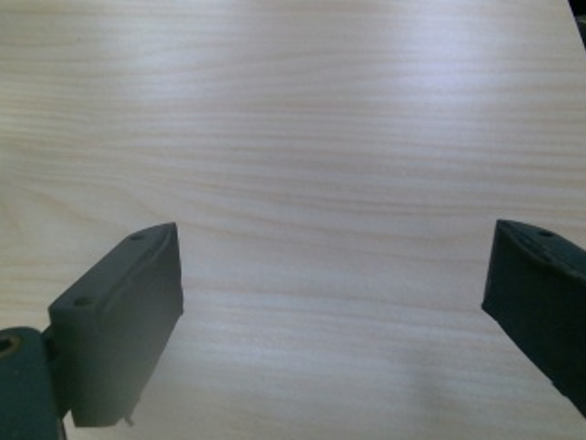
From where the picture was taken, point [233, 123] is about 7.8 in away.
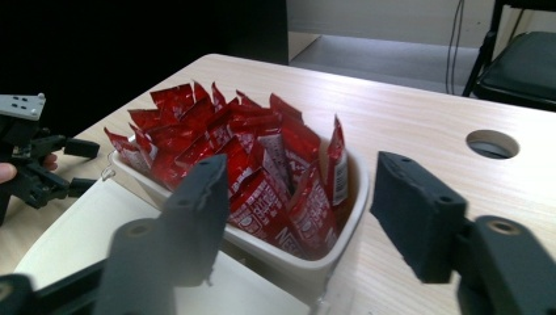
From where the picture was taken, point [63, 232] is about 6.7 in away.
